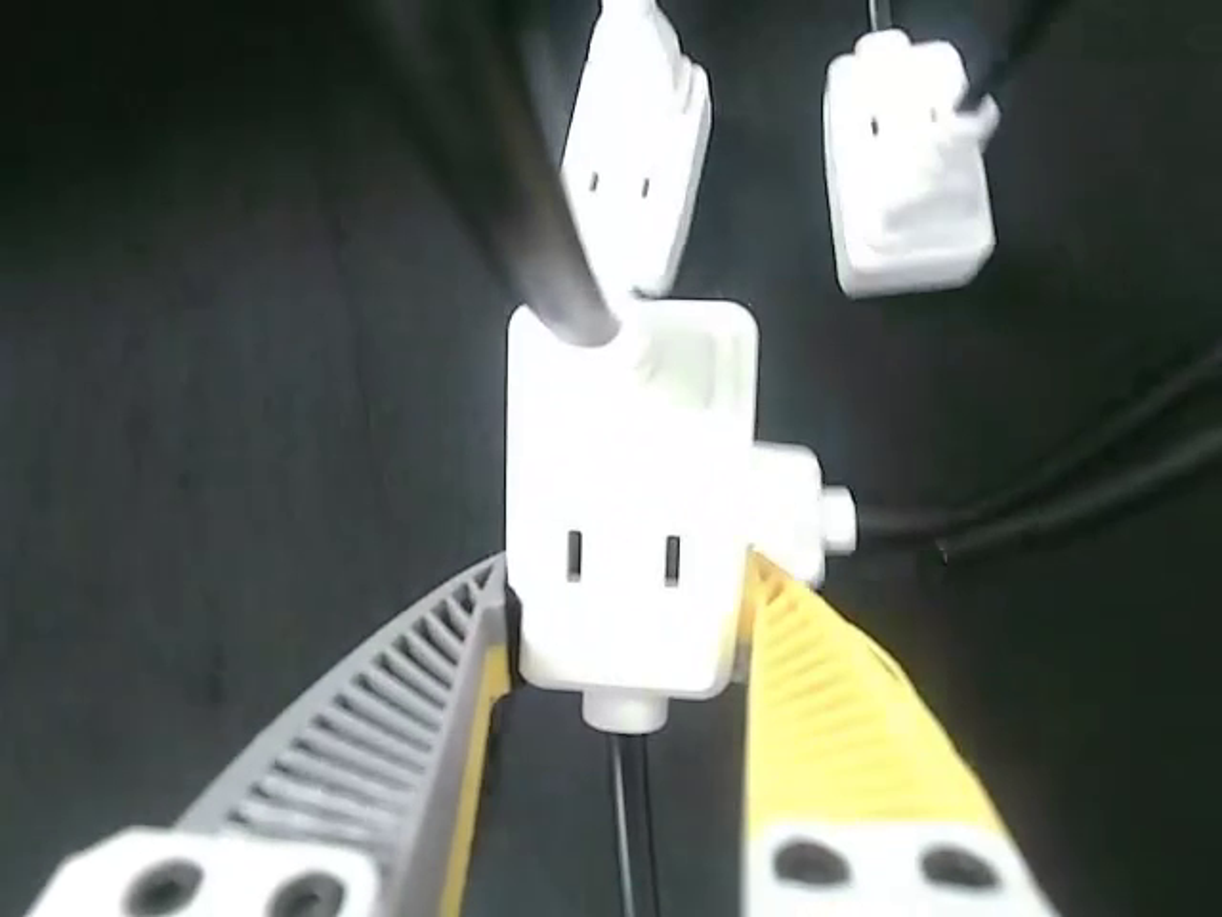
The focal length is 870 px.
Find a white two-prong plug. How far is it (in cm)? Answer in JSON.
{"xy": [642, 113], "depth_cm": 19.3}
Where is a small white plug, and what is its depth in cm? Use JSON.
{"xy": [902, 153], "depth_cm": 17.5}
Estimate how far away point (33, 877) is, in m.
0.216
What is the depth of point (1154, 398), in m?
0.185
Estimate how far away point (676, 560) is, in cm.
11.7
